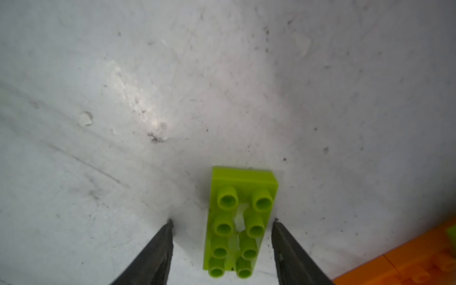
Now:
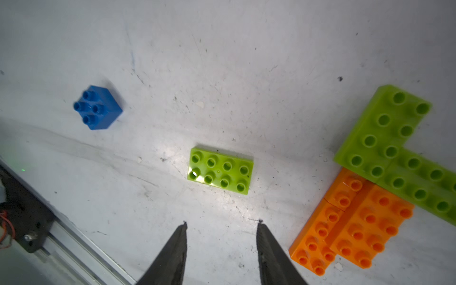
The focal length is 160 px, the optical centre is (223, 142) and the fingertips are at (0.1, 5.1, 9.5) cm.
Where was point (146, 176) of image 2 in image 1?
[99, 160]
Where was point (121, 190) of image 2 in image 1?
[22, 173]
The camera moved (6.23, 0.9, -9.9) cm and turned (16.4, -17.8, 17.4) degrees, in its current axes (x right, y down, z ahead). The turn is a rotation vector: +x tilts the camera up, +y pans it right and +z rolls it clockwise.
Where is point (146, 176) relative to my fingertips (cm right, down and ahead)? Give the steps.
In image 1: (99, 160)
Lens distortion: small
Corrected for the turn = (99, 160) rotated by (-16.4, 17.8, -17.4) degrees = (173, 230)
Parallax in y = 230 - 176 = 54 px
Pixels from centre = 230 - 142 = 88 px
Depth = (focal length * move down - pixels from centre * move ahead) / parallax = (160 * 0.9 - 88 * (-9.9)) / 54 = (144 - (-871.2)) / 54 = 1015.2 / 54 = 18.8 cm
Right of the camera ≈ -9.1 cm
Down from the camera ≈ 3.7 cm
From the fingertips = (right, down, depth) - fingertips = (-9.1, 3.7, 18.8) - (0.1, 5.1, 9.5) = (-9.2, -1.4, 9.3) cm
Would closing now pinch that exact spot? no
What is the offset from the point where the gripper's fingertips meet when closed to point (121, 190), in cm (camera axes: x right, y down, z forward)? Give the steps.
In image 1: (22, 173)
Lens distortion: small
Corrected for the turn = (22, 173) rotated by (-16.4, 17.8, -17.4) degrees = (120, 255)
Parallax in y = 255 - 190 = 65 px
Pixels from centre = 255 - 142 = 113 px
Depth = (focal length * move down - pixels from centre * move ahead) / parallax = (160 * 0.9 - 113 * (-9.9)) / 65 = (144 - (-1118.7)) / 65 = 1262.7 / 65 = 19.4 cm
Right of the camera ≈ -12.3 cm
Down from the camera ≈ 5.5 cm
From the fingertips = (right, down, depth) - fingertips = (-12.3, 5.5, 19.4) - (0.1, 5.1, 9.5) = (-12.4, 0.4, 9.9) cm
Would closing now pinch that exact spot? no
